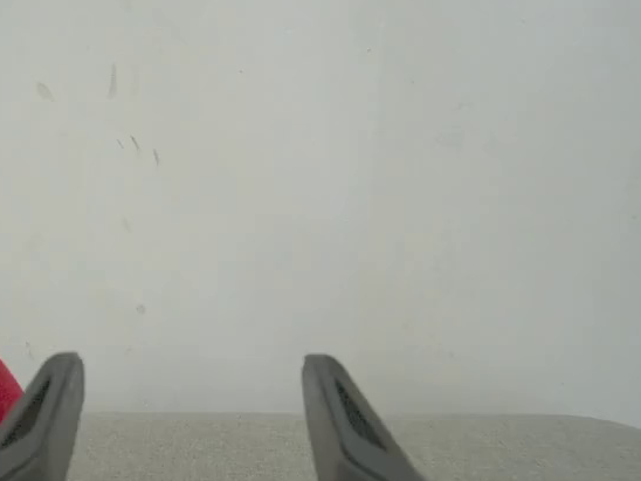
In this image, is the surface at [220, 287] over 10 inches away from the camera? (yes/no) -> yes
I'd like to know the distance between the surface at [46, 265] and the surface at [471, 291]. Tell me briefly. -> Looks like 16.2 inches.
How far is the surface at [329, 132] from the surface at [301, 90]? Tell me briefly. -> Close to 1.7 inches.
